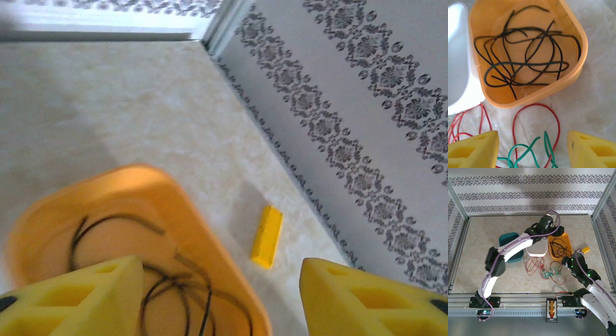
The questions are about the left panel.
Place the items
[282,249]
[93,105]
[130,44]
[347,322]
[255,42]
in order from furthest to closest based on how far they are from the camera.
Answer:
[255,42]
[130,44]
[282,249]
[93,105]
[347,322]

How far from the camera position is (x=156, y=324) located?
0.282 metres

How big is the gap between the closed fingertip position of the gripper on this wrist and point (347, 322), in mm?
43

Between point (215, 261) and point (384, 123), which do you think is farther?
point (384, 123)

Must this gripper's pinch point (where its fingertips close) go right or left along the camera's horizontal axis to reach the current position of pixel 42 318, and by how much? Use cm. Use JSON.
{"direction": "left", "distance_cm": 3.9}

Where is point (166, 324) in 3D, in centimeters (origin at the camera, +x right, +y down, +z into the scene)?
(-5.6, 16.2, 28.7)

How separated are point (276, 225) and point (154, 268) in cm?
19.0

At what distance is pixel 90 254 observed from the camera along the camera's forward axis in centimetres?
28.2

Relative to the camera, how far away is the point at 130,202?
1.072ft

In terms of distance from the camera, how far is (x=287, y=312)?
0.369 metres

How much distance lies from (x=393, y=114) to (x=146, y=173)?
14.80 inches

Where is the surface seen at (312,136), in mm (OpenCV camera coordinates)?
(179, -65, 523)

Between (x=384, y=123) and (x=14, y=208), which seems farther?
(x=384, y=123)

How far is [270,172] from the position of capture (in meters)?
0.480

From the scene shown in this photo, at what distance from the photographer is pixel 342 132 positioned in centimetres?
48.1

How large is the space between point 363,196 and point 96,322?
51.3 cm

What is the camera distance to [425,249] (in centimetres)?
44.3

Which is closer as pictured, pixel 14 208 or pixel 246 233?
pixel 14 208

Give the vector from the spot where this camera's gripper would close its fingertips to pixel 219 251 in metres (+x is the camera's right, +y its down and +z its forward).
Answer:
(0.000, 0.051, 0.194)

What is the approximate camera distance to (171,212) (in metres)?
0.318

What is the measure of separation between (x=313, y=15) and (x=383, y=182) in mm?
303

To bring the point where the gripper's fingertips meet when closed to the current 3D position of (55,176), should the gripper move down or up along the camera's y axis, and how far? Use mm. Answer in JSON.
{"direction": "up", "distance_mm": 28}

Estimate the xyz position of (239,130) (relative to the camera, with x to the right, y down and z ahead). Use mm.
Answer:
(36, -71, 493)

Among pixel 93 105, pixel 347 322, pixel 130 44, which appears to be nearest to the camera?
pixel 347 322

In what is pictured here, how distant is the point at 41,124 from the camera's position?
322 millimetres

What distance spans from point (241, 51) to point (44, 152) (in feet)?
1.413

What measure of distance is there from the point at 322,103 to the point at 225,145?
194mm
